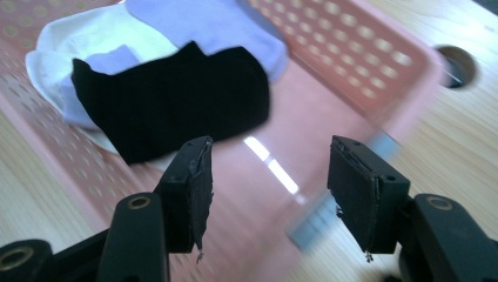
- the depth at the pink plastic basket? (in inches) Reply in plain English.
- Approximately 8.3in.
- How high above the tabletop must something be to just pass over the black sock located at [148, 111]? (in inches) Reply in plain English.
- It reaches 1.8in.
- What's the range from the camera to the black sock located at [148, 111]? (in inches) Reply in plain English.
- Somewhere near 8.2in.
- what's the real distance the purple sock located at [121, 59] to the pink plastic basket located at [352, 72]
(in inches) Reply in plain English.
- Approximately 8.2in.
